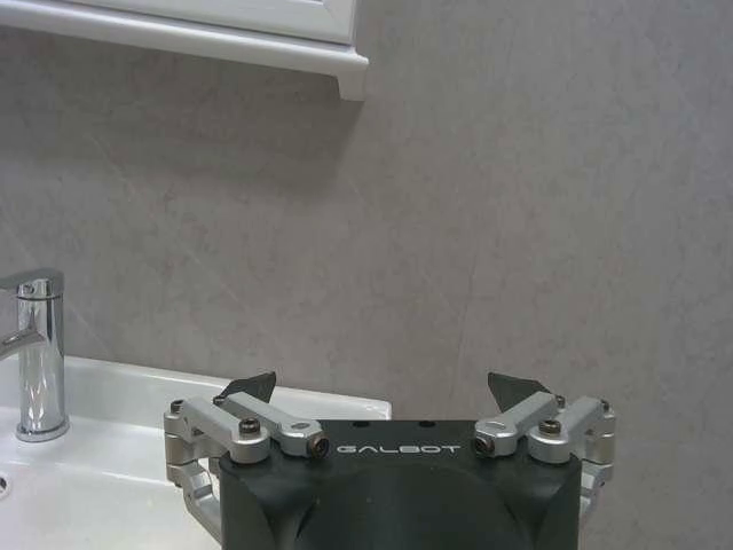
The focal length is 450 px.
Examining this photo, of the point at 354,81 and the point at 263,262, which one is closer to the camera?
the point at 354,81

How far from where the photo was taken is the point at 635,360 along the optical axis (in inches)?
22.95

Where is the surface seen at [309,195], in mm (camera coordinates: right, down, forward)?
(-61, -102, 545)

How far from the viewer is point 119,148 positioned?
527 mm

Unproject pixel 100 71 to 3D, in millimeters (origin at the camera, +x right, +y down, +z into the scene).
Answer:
(-303, -243, 515)

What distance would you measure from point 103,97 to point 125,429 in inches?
15.71

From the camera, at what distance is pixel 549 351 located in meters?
0.584

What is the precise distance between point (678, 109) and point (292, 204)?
1.574 feet

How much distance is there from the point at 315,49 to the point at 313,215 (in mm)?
190

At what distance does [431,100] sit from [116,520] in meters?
0.577

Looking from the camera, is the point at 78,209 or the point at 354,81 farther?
the point at 78,209

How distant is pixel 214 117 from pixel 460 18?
30.9 cm

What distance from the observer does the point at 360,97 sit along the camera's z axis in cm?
51.9

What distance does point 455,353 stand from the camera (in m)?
0.587

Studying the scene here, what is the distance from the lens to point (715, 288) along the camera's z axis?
1.856 feet

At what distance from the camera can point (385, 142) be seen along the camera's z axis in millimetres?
539

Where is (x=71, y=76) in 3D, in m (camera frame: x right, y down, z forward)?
(-0.337, -0.238, 0.516)

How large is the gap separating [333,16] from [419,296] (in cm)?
32.8

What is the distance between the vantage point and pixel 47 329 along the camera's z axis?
474mm

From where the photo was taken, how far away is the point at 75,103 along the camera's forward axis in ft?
1.707
